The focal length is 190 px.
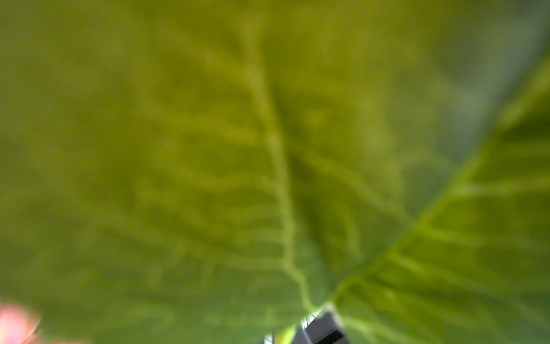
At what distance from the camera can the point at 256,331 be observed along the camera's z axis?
2.29 inches

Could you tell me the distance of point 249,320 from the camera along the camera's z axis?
62mm

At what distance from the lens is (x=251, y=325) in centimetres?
6.0

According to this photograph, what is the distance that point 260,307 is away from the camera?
69 millimetres

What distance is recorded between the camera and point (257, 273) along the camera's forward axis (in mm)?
62

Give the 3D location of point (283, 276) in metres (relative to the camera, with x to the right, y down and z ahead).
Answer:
(0.005, 0.035, 0.066)

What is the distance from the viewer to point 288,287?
0.067 meters

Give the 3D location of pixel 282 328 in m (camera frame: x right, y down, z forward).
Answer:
(0.004, 0.046, 0.059)

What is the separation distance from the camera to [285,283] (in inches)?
2.63

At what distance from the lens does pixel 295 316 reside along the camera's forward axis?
0.231 feet

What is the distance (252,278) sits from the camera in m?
0.062
